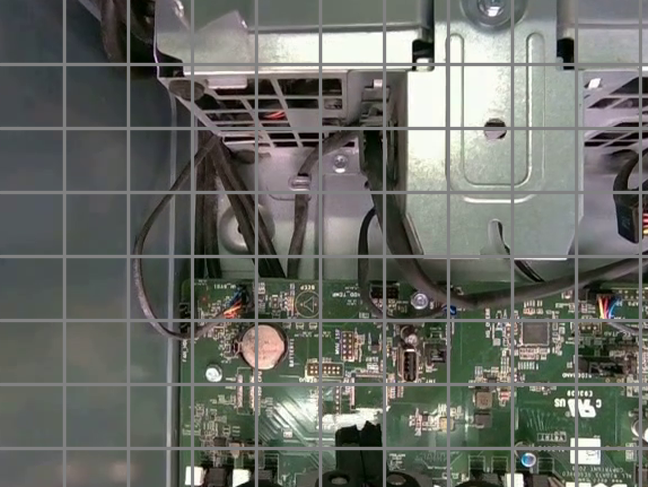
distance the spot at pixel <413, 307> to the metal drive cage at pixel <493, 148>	3.8 inches
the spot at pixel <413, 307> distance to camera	8.0 inches
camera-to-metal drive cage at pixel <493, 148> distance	4.8 inches
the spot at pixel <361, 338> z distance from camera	8.0 inches
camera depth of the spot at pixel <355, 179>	8.7 inches
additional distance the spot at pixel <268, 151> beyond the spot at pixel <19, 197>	4.3 inches
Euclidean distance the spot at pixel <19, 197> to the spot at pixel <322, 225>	5.2 inches
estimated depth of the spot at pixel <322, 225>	8.7 inches
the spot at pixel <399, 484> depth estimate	4.3 inches
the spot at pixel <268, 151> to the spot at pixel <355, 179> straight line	1.8 inches
